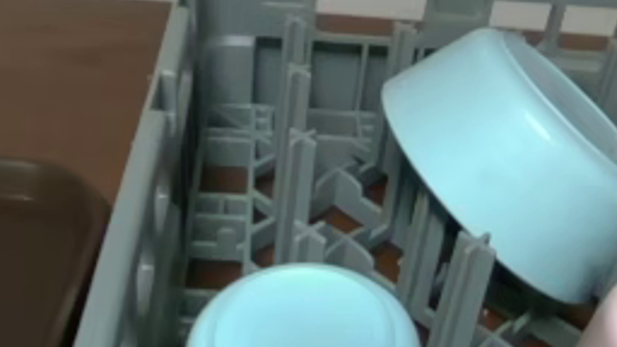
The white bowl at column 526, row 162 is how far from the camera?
0.272 metres.
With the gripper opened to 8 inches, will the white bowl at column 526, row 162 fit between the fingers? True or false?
True.
